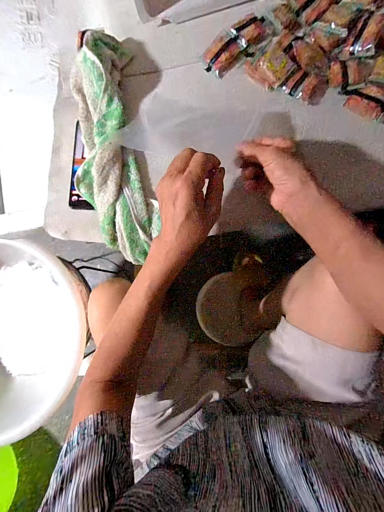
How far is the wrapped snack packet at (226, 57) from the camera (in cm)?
37.4
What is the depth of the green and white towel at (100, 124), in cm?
37.1
